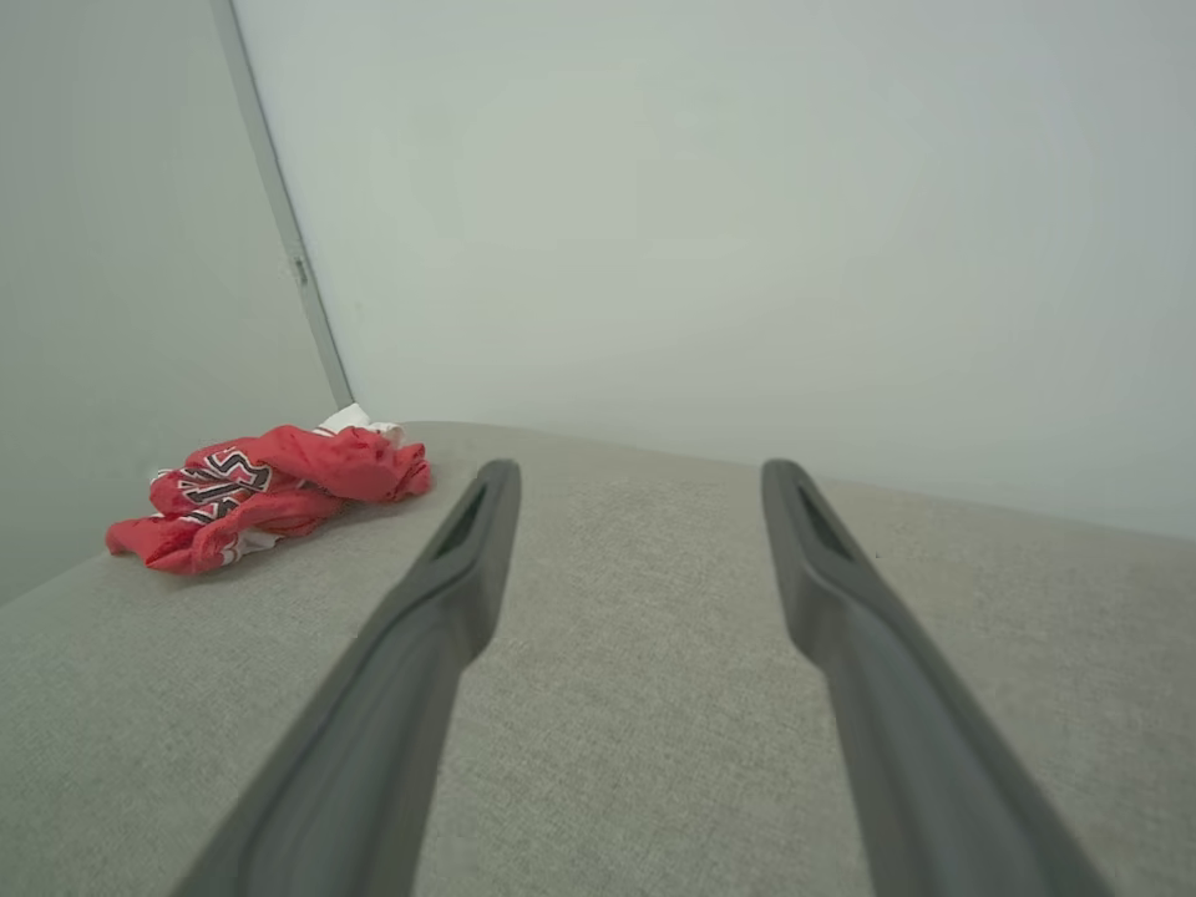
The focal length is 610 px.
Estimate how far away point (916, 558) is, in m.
0.347
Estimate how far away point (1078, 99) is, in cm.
41.6
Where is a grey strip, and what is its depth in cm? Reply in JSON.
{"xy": [234, 41], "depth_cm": 82.7}
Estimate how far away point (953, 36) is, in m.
0.439
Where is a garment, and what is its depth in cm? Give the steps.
Position in the image: (257, 487)
Opposite edges: (244, 439), (280, 537)
Size in pixels = sqrt((280 - 244)^2 + (537 - 439)^2) = 104 px
Real size: about 7.4 cm
Distance from the camera = focal length * real size / size in pixels = 610 * 7.4 / 104 = 43.4 cm
